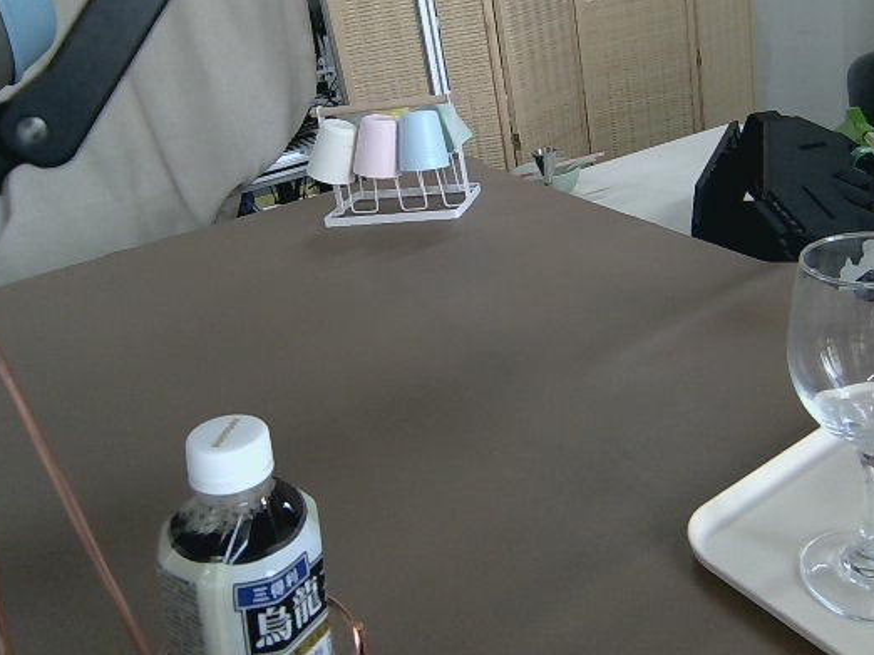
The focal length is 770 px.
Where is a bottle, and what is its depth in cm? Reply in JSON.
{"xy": [236, 557], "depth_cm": 31.0}
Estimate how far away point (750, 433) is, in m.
0.573
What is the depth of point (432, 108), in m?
1.170
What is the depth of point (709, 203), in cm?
95.8
